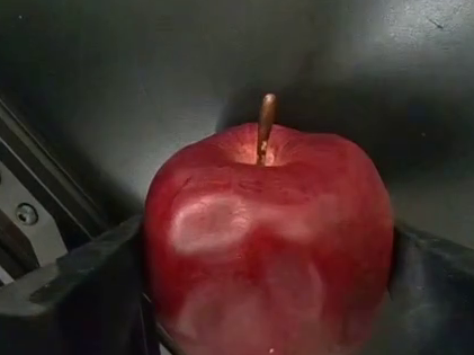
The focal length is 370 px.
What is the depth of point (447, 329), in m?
0.075
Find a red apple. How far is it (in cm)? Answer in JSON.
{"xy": [268, 236], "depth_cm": 7.5}
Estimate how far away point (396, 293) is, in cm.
9.3
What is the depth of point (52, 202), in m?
0.141
